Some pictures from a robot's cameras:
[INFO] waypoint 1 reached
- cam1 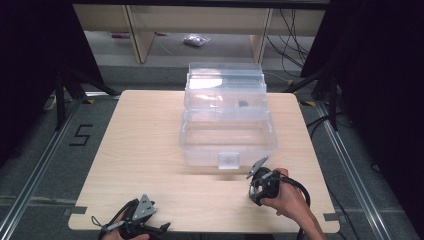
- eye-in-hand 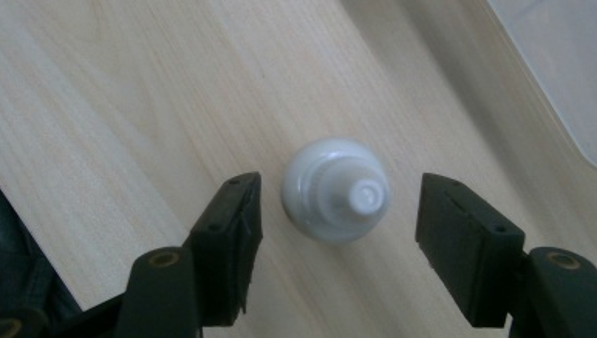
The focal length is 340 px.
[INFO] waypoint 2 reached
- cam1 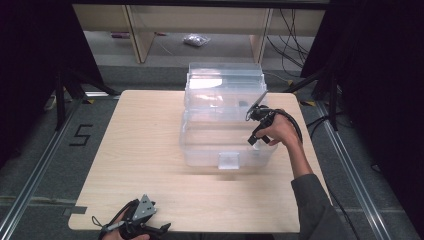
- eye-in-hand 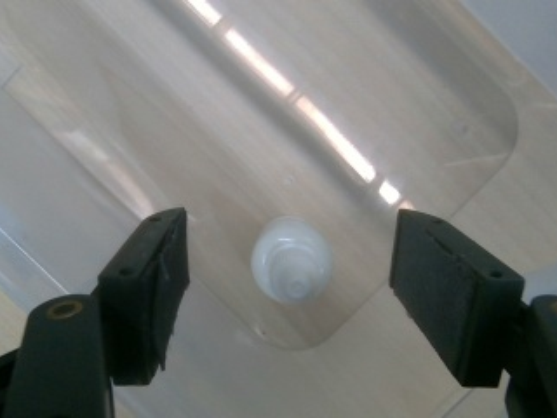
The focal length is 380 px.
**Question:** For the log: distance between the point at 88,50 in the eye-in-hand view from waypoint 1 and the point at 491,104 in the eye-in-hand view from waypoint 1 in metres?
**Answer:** 0.173

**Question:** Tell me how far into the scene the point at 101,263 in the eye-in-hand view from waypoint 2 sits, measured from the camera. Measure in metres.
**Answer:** 0.194

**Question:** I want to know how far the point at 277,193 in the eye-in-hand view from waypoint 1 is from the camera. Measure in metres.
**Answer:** 0.142

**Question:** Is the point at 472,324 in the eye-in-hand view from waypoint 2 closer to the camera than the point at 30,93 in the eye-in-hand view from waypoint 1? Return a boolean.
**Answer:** true

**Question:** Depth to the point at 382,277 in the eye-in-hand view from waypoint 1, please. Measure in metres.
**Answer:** 0.144

